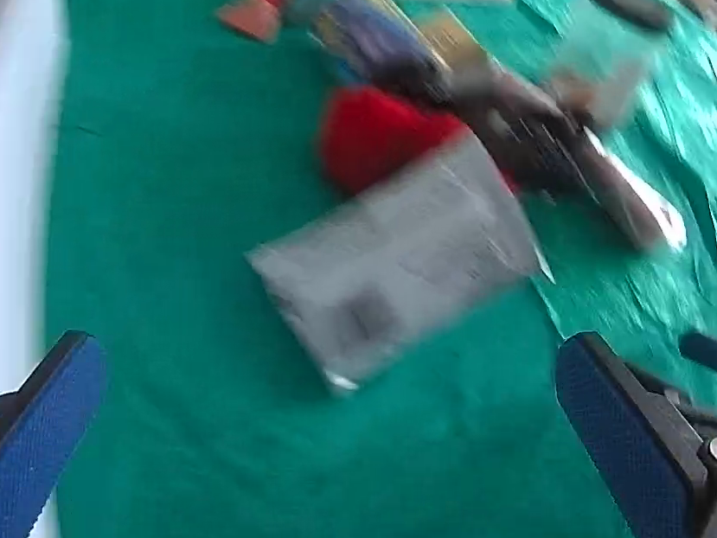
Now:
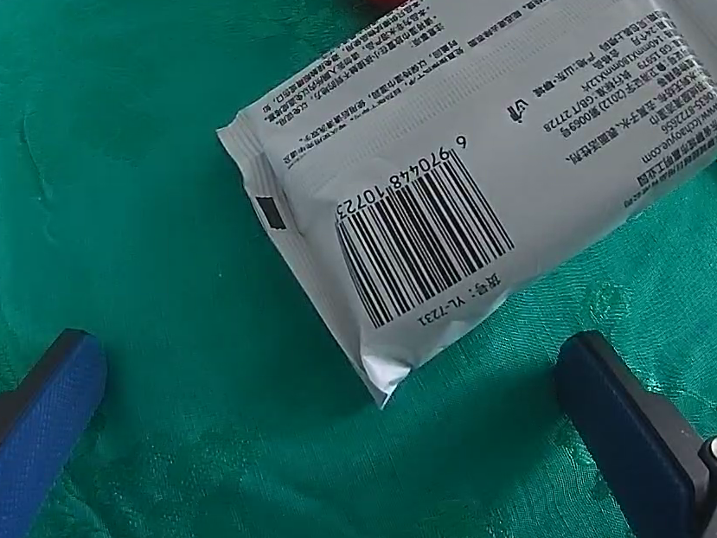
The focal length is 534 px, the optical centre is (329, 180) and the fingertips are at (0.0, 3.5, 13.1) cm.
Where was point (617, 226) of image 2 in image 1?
[461, 321]
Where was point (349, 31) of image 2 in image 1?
[326, 202]
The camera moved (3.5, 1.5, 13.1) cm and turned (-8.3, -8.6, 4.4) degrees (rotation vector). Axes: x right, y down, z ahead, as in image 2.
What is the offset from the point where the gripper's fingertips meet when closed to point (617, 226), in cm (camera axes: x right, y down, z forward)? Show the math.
In image 1: (461, 321)
Lens distortion: too large to triangulate
Depth by eye ~ 9.1 cm
Right of the camera ~ 5.5 cm
Down from the camera ~ 0.9 cm
Offset = (right, down, depth) - fingertips = (5.5, 0.9, 9.1) - (0.0, 3.5, 13.1) = (5.5, -2.6, -4.0) cm
If I closed now, would that point be between the fingertips? no
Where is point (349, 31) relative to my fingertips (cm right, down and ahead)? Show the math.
In image 1: (326, 202)
Lens distortion: small
Without the rotation = (326, 202) rotated by (8.3, 8.6, -4.4) degrees = (406, 121)
Parallax in y = 121 - 31 = 90 px
Pixels from centre = 121 - 180 = -59 px
Depth = (focal length * move down - pixels from centre * move ahead) / parallax = (534 * 1.5 - (-59) * 13.1) / 90 = (801 - (-772.9)) / 90 = 1573.9 / 90 = 17.5 cm
Right of the camera ~ 0.7 cm
Down from the camera ~ -5.0 cm
Offset = (right, down, depth) - fingertips = (0.7, -5.0, 17.5) - (0.0, 3.5, 13.1) = (0.7, -8.5, 4.4) cm
If I closed now, would that point be between the fingertips? no
